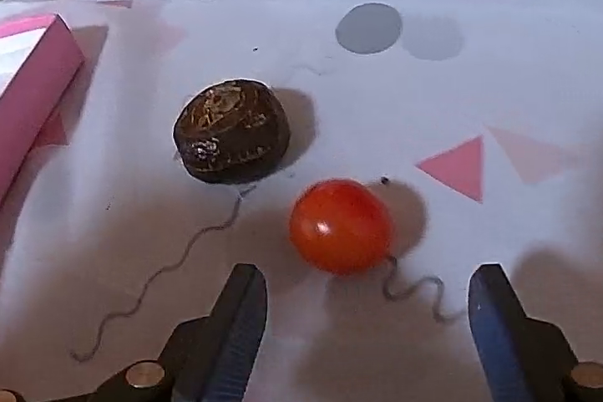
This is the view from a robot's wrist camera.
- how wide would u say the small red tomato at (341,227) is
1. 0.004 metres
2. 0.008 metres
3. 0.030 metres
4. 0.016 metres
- 3
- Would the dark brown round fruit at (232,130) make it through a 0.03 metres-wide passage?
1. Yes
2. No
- 2
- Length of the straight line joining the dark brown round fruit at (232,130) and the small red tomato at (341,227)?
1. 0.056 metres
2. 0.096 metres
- 1
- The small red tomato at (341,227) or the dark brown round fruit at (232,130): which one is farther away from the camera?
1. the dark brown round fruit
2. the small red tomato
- 1
